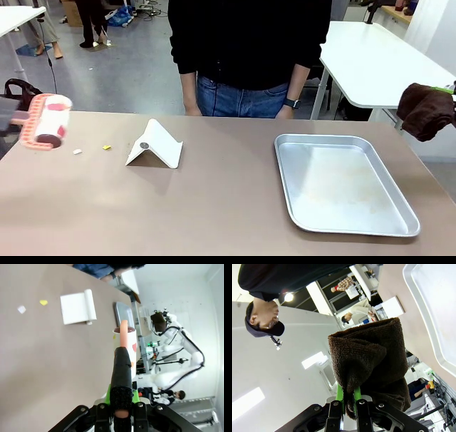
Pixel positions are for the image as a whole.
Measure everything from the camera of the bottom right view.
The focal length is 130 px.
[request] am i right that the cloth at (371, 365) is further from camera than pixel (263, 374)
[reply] nope
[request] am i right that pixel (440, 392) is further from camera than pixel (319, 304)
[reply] nope
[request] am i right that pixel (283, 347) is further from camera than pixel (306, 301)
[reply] nope
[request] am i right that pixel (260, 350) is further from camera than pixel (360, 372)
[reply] yep
